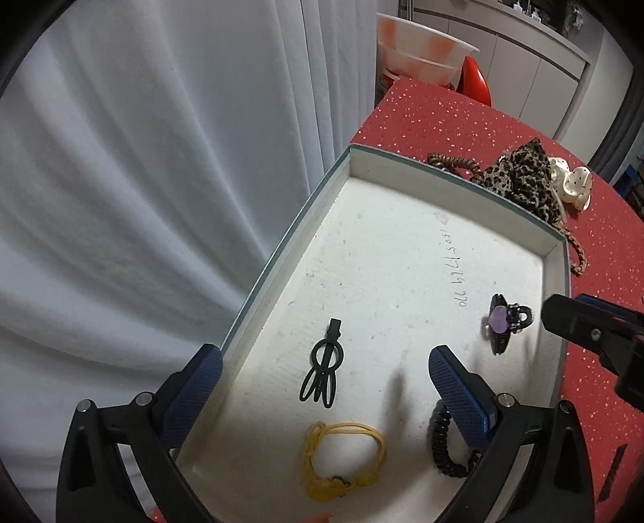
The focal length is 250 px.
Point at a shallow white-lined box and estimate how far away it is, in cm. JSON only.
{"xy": [463, 189], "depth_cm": 16.7}
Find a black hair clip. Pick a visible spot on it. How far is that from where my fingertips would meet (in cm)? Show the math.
Where the fingertips would meet: pixel (323, 339), depth ≈ 13.1 cm
Black hair clip: pixel (322, 368), depth ≈ 14.5 cm
Forward = object depth - fingertip depth = 14.5 - 13.1 = 1.4 cm
Right of the fingertips ≈ -0.1 cm
Down from the fingertips ≈ 2.3 cm
Straight-line distance = √(forward² + right² + down²) = √(1.4² + (-0.1)² + 2.3²) = 2.7 cm
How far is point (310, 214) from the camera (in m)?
0.168
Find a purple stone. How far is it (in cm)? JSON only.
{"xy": [505, 324], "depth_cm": 12.7}
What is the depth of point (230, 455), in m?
0.126
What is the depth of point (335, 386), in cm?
14.2
